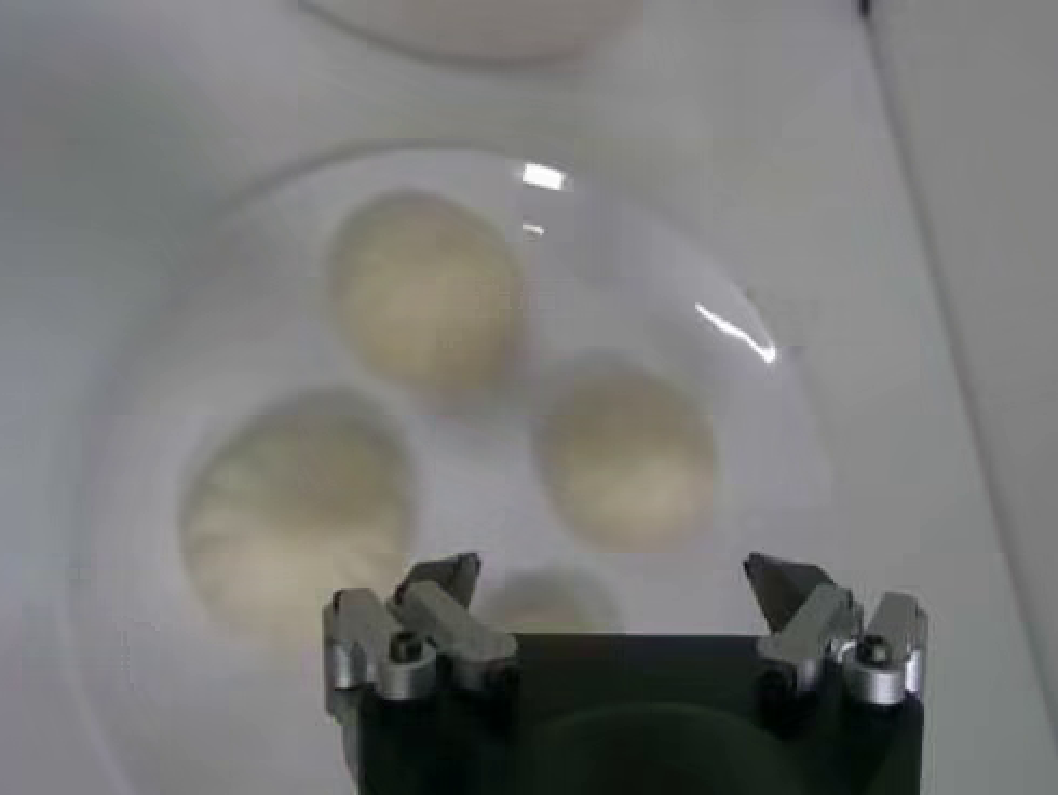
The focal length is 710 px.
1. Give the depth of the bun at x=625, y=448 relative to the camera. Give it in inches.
I'd say 13 in.
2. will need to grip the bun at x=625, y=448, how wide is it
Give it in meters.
Roughly 0.08 m.
